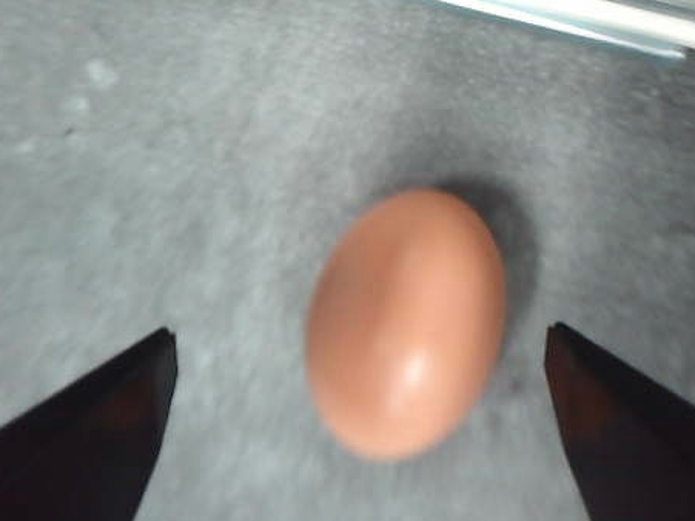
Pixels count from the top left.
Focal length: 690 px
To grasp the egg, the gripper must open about 43 millimetres.
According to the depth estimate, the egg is 146 millimetres from the camera.
